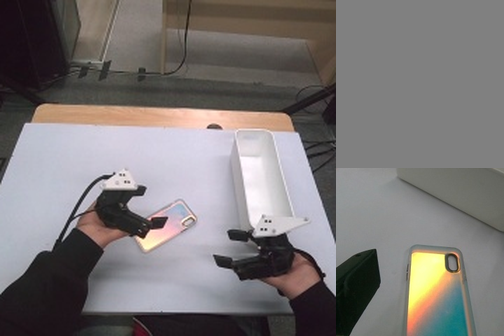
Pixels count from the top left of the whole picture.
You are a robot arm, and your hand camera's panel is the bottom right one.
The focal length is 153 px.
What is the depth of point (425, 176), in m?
0.286
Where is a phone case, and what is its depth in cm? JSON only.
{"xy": [437, 290], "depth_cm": 18.5}
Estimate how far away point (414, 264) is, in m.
0.201
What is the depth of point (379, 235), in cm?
21.9
